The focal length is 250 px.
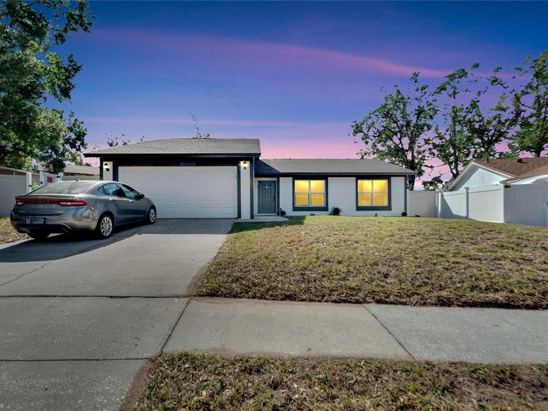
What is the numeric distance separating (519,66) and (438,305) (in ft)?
101

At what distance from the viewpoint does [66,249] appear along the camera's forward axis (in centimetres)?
534

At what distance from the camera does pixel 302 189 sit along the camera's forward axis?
48.5 feet

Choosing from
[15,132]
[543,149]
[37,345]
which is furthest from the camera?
[543,149]

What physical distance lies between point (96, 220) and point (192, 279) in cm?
390

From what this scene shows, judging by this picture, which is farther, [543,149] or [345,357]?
[543,149]

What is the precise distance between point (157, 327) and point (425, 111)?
2946 centimetres

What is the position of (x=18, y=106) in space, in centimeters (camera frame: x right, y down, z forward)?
(-1400, -540, 1332)

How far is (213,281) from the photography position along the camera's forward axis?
368cm

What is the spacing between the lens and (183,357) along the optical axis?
201 cm

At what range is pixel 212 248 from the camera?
566cm

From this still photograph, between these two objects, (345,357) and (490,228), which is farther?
(490,228)

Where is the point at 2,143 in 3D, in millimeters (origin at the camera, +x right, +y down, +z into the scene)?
(-23470, -5331, 20939)

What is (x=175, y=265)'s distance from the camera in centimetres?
446

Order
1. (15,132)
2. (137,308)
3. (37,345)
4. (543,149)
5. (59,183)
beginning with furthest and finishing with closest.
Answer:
(543,149), (15,132), (59,183), (137,308), (37,345)

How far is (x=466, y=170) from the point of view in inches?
737

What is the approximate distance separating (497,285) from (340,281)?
2198 mm

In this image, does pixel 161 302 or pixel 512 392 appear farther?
pixel 161 302

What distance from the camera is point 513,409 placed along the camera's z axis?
1.62 metres

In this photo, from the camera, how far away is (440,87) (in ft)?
81.8

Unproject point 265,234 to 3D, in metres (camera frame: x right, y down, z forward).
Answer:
(-0.25, 0.79, 6.80)

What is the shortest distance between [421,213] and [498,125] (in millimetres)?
14939

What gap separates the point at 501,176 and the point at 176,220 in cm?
1832
